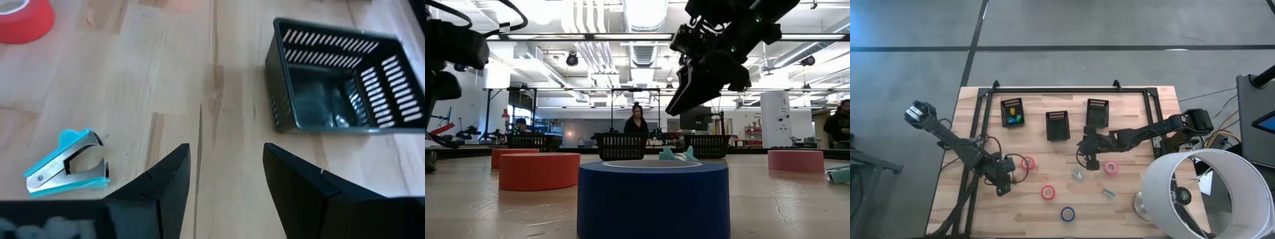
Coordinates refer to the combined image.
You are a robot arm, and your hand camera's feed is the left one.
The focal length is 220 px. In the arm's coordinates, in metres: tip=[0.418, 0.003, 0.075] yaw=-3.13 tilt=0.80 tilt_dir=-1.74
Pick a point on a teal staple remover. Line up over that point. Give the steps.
Teal staple remover: at (67, 165)
Spot straight below the gripper: (205, 180)
Error right in the picture: about -0.105 m
Error up in the picture: about 0.005 m
Picture right, in the arm's axes = (cos(yaw), sin(yaw)) = (cos(-3.13), sin(-3.13)) = (-1.000, -0.012)
Picture up, in the arm's axes = (-sin(yaw), cos(yaw)) = (0.012, -1.000)
Move = error right * picture right + error up * picture up = -0.105 * (-1.000, -0.012) + 0.005 * (0.012, -1.000) = (0.105, -0.004) m
New position = tip + move = (0.418, 0.003) + (0.105, -0.004) = (0.523, -0.001) m
Distance to move = sqrt(0.105^2 + (-0.004)^2) = 0.105 m
Lined up before the move (within 0.02 m)? 0.105 >= 0.02, so no
